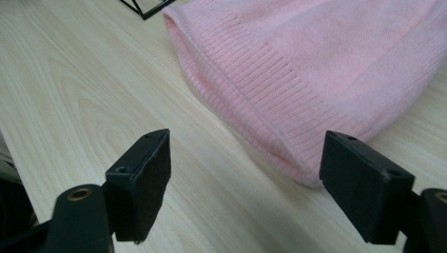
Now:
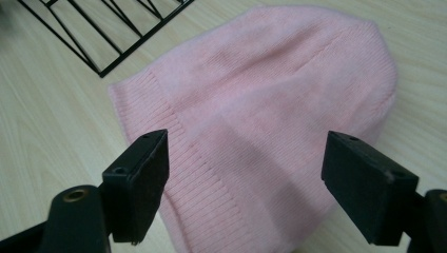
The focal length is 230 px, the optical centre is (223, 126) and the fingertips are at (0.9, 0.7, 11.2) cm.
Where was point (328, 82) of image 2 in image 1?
out of view
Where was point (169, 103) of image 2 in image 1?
[236, 13]
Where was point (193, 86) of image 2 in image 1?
[259, 1]
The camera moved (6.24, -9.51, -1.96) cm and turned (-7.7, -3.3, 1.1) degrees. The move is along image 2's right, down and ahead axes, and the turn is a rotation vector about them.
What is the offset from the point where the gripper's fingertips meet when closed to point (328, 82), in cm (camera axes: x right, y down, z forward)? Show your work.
In image 1: out of view, so can't triangulate
Depth by eye: about 16.4 cm
Right of the camera = (x - centre x) * depth / focal length = (328 - 223) * 16.4 / 230 = 7.5 cm
Down from the camera = (y - centre y) * depth / focal length = (82 - 126) * 16.4 / 230 = -3.1 cm
Offset = (right, down, depth) - fingertips = (7.5, -3.1, 16.4) - (0.9, 0.7, 11.2) = (6.6, -3.8, 5.2) cm
Is that point where the fingertips would close? no
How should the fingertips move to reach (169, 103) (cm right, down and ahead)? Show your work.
In image 1: (236, 13)
Lens distortion: small
Corrected for the turn = (236, 13) rotated by (7.7, 3.3, -1.1) degrees = (248, -29)
Disparity in y = -29 - 103 = -132 px
Pixels from centre = -29 - 126 = -155 px
Depth = (focal length * move down - pixels from centre * move ahead) / disparity = (230 * (-9.51) - (-155) * (-1.96)) / (-132) = (-2187.3 - 303.8) / (-132) = -2491.1 / (-132) = 18.9 cm
Right of the camera = (x - centre x) * depth / focal length = (169 - 223) * 18.9 / 230 = -4.4 cm
Down from the camera = (y - centre y) * depth / focal length = (103 - 126) * 18.9 / 230 = -1.9 cm
Offset = (right, down, depth) - fingertips = (-4.4, -1.9, 18.9) - (0.9, 0.7, 11.2) = (-5.3, -2.6, 7.7) cm
Is that point where the fingertips would close? no
